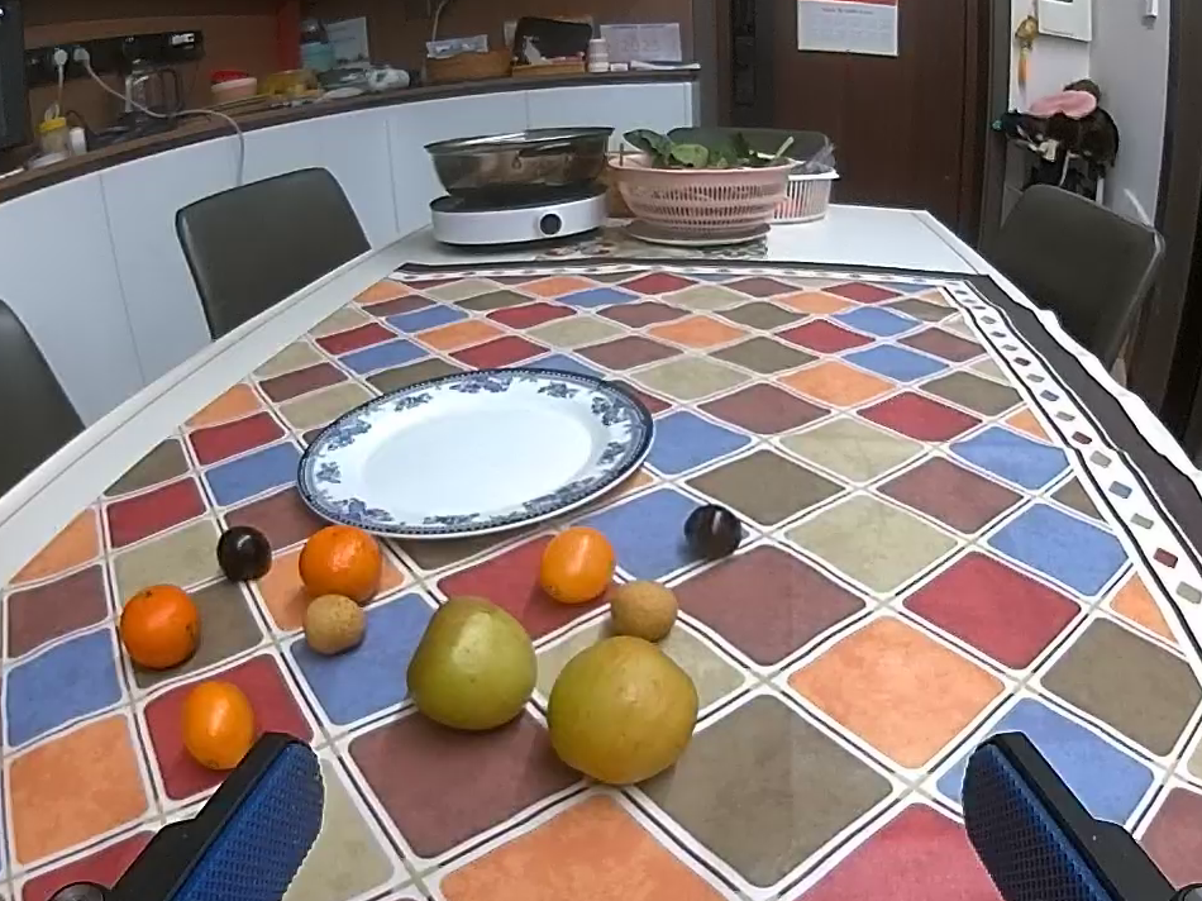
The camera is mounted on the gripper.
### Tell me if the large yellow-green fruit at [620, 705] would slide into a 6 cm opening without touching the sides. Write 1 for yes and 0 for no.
1

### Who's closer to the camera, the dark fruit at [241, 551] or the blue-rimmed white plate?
the dark fruit

